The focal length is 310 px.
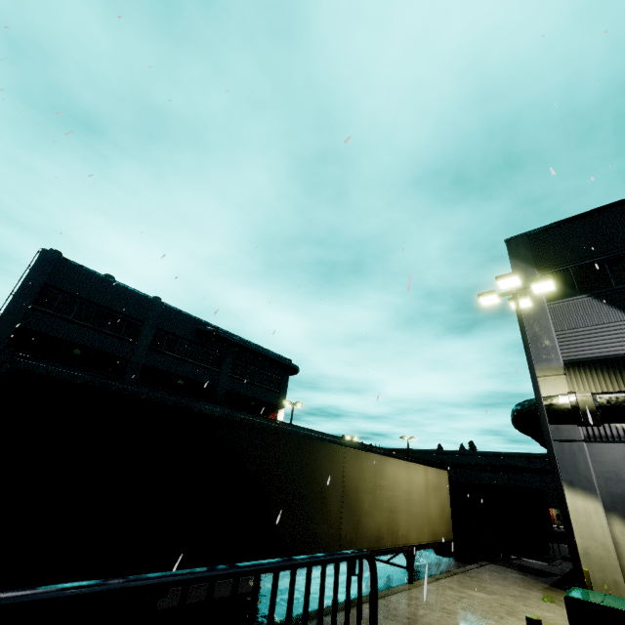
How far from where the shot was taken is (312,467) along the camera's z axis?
308 inches

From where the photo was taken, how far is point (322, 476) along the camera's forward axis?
8000 mm

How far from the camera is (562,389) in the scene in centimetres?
1246

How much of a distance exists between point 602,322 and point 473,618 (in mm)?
11654

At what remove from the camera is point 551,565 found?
52.9 feet

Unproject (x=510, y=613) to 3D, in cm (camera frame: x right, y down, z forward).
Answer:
(540, 822, 853)

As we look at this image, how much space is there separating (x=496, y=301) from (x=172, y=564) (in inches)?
512

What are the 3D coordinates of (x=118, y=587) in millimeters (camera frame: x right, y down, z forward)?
(-495, 701, 797)

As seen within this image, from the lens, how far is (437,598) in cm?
910

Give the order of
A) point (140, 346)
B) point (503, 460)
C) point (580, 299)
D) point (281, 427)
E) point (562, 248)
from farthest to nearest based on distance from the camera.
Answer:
point (503, 460) > point (140, 346) > point (562, 248) > point (580, 299) > point (281, 427)

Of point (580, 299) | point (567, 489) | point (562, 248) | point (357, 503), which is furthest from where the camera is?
point (562, 248)

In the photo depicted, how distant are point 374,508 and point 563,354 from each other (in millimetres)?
10305

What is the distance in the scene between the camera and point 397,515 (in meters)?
10.1

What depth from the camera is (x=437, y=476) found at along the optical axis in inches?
508

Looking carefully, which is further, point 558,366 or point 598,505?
point 558,366

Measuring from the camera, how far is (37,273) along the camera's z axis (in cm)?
2142

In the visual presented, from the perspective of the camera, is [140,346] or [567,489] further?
[140,346]

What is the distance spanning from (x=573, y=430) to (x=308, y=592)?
14779mm

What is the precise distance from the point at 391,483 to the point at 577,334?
10124 mm

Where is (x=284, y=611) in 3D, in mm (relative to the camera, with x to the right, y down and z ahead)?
(-683, 7341, 7664)

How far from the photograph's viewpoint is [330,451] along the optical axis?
27.7 ft

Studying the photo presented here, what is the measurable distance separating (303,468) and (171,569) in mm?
3296
